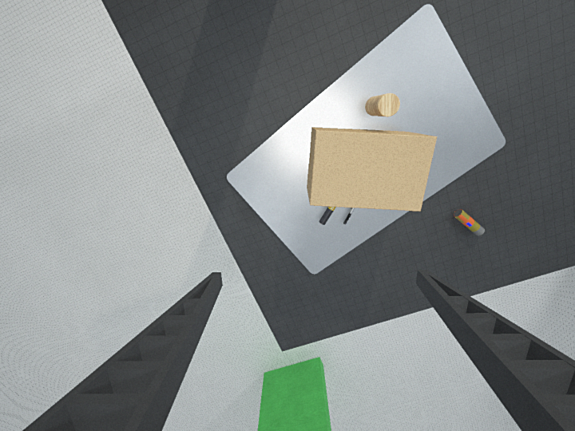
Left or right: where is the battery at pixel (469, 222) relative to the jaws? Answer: The answer is right.
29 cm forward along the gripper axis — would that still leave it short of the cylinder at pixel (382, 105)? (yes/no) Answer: No.
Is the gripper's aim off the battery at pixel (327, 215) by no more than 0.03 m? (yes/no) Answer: No.
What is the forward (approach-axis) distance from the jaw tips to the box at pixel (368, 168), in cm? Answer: 20.3 cm forward.
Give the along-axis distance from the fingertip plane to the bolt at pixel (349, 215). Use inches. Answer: Roughly 11.2 in.
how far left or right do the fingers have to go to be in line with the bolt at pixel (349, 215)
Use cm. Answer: Roughly 7.1 cm to the right for the bolt at pixel (349, 215).
